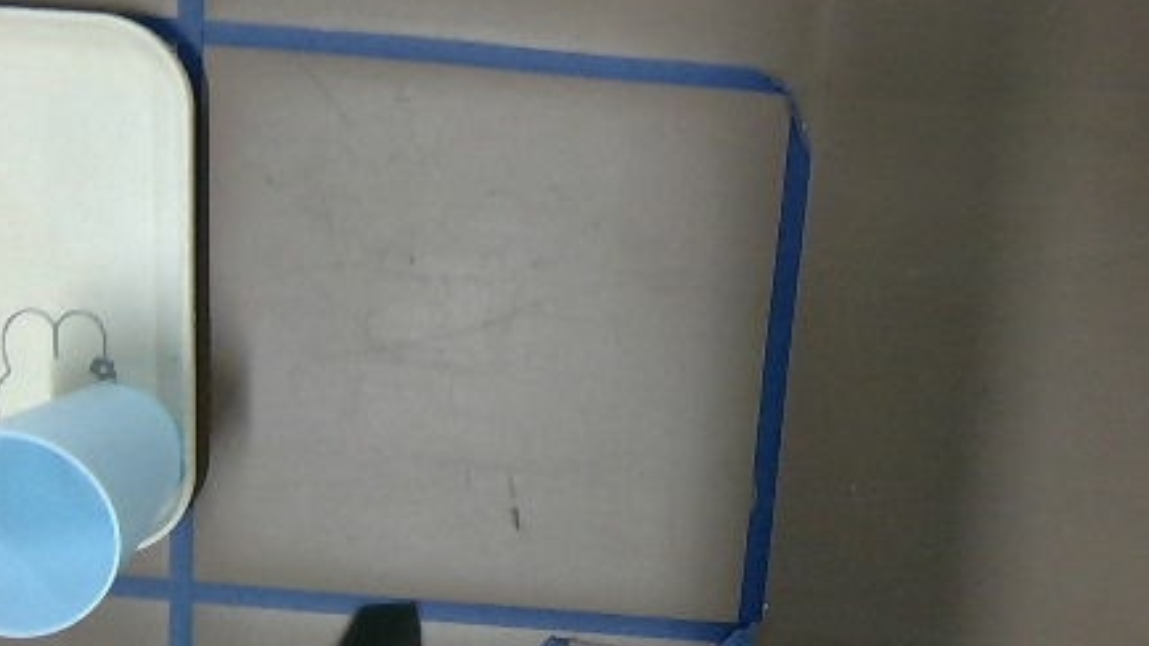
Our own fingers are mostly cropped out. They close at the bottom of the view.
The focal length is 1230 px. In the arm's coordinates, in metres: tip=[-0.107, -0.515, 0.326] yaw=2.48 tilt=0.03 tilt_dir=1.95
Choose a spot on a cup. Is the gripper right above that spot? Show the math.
Cup: at (22, 522)
Spot straight below the gripper: (732, 224)
Gap right in the picture ≈ -0.277 m
Gap up in the picture ≈ -0.107 m
Picture right, in the arm's axes = (cos(yaw), sin(yaw)) = (cos(2.48), sin(2.48)) = (-0.789, 0.614)
Picture up, in the arm's axes = (-sin(yaw), cos(yaw)) = (-0.614, -0.789)
Move = gap right × picture right + gap up × picture up = -0.277 × (-0.789, 0.614) + (-0.107) × (-0.614, -0.789) = (0.284, -0.086) m
New position = tip + move = (-0.107, -0.515) + (0.284, -0.086) = (0.177, -0.601) m
Distance to move = √(0.284² + (-0.086)²) = 0.297 m
Lined up (within 0.02 m)? 0.297 ≥ 0.02, so no
